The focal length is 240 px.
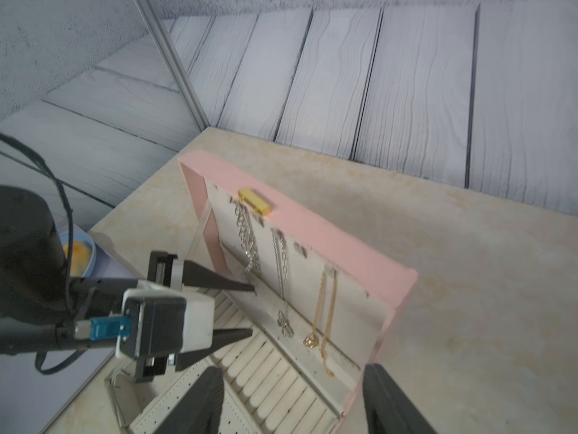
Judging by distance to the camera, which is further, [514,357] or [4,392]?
[4,392]

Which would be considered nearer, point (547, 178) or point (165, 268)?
point (165, 268)

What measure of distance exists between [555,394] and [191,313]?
38.7 centimetres

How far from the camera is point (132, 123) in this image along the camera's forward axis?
64.5 centimetres

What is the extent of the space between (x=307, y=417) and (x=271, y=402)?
4.1 centimetres

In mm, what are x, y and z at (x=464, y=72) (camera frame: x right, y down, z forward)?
(244, -186, 347)

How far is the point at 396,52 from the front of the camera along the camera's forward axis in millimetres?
386

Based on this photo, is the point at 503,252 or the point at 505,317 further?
the point at 503,252

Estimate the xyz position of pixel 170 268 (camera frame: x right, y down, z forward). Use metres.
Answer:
(-0.108, 0.044, 0.219)

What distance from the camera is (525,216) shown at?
37.7 centimetres

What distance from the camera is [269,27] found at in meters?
0.49

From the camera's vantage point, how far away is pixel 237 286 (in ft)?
0.79

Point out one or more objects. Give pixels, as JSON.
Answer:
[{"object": "thin gold jewelry chain", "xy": [333, 298]}]

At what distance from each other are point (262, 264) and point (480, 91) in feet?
1.23

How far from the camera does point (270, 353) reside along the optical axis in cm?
27.6

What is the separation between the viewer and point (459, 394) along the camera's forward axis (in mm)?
267

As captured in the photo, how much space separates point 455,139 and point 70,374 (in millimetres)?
695

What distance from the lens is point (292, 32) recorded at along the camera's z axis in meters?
0.47
